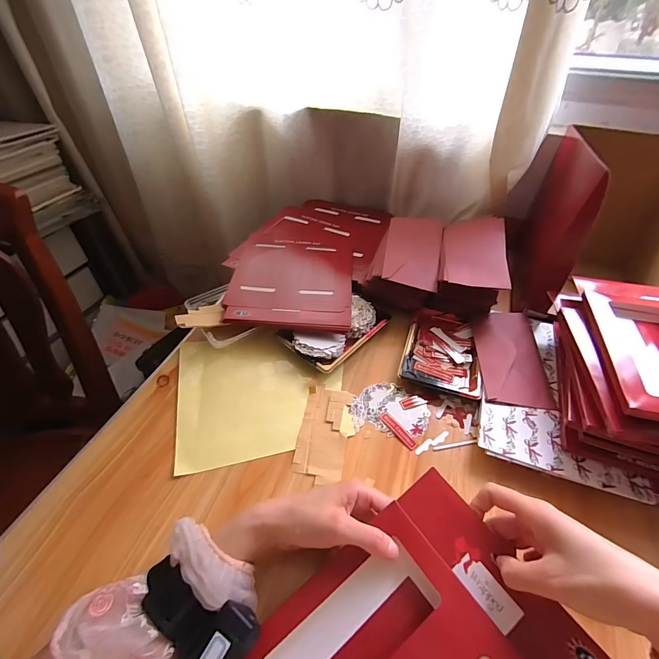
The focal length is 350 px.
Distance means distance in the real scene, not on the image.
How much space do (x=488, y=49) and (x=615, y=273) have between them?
19.24 inches

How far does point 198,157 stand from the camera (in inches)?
30.45

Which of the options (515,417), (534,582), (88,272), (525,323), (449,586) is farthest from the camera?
(88,272)

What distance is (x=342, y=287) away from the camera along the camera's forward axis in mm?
588

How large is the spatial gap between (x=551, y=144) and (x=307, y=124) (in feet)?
1.53

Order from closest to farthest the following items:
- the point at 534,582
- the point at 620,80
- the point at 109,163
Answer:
the point at 534,582 → the point at 620,80 → the point at 109,163

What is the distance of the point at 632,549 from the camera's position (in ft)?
1.15

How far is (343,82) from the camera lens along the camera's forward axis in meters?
0.69

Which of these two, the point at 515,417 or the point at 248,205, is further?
the point at 248,205

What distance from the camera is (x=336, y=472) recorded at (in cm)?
41.3

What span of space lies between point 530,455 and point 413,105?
590 mm

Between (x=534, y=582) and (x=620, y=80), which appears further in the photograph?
(x=620, y=80)

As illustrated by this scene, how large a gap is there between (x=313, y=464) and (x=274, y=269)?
13.81 inches

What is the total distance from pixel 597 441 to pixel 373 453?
9.99 inches

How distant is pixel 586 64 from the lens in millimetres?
685

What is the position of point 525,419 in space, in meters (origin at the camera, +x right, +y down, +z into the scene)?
(0.248, 0.114, 0.438)

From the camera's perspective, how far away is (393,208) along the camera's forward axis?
0.79m

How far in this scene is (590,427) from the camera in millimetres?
369

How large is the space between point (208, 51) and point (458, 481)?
0.86 meters

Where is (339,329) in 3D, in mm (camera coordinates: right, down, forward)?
(15, 0, 540)

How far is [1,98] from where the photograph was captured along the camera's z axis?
851 mm

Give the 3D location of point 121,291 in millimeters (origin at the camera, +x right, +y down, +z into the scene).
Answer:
(-743, -136, 1235)
